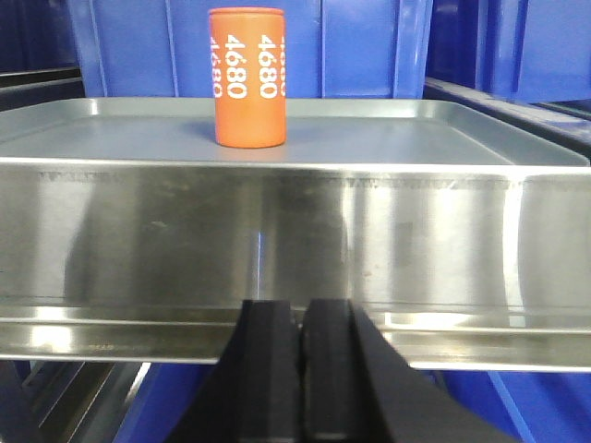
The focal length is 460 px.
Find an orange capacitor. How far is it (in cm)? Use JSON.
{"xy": [247, 77], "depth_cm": 27.3}
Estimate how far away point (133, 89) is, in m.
0.437
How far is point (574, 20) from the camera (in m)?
0.527
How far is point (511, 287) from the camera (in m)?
0.198
